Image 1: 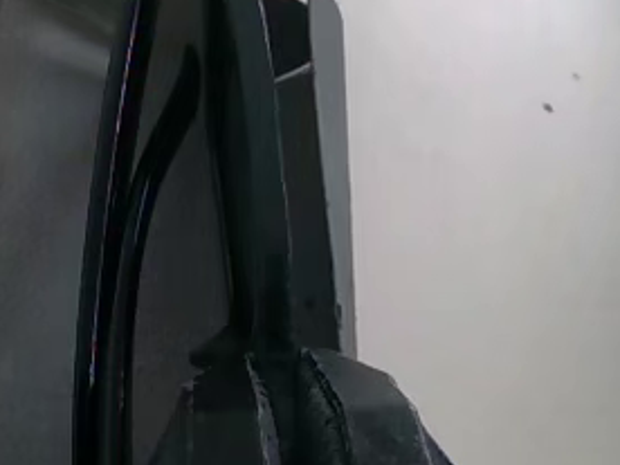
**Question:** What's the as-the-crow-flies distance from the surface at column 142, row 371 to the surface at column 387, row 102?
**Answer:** 3.9 inches

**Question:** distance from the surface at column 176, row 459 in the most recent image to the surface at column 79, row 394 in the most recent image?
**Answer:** 1.9 inches

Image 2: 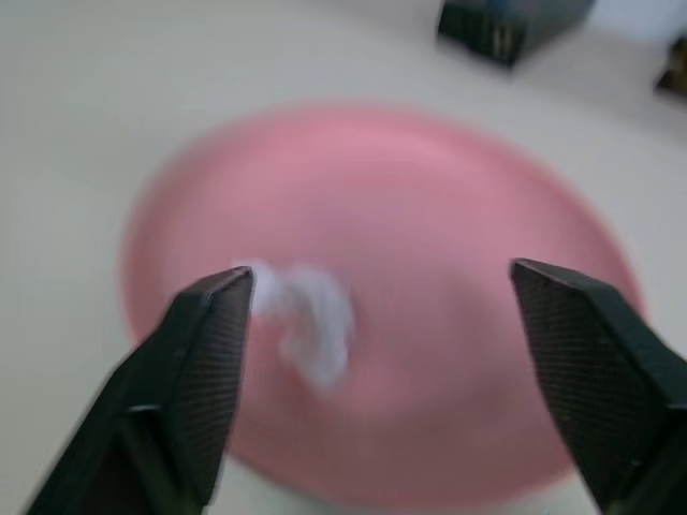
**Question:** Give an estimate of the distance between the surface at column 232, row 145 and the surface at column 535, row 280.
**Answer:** 6.1 inches

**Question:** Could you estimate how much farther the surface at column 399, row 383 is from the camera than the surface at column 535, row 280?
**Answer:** 2.1 inches

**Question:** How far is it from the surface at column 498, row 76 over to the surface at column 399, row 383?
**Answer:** 11.3 inches

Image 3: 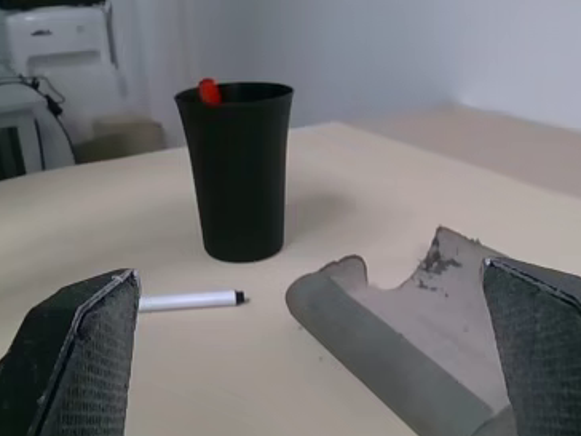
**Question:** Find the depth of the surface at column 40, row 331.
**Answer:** 2.9 inches

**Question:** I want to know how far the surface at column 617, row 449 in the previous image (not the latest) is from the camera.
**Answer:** 2.5 inches

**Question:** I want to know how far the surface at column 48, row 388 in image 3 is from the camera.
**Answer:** 2.5 inches

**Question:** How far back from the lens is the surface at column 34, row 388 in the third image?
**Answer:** 2.5 inches

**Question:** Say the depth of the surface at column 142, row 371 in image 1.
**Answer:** 4.6 inches

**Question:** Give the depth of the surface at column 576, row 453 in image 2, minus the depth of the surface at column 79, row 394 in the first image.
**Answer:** -1.6 inches

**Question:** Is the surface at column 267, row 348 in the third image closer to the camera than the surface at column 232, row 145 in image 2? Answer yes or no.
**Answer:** no

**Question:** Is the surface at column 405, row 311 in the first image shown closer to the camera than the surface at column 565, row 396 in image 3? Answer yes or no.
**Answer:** no

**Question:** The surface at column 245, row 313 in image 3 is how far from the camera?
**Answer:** 14.9 inches

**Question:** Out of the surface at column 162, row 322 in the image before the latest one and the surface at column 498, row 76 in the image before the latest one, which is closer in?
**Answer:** the surface at column 162, row 322 in the image before the latest one

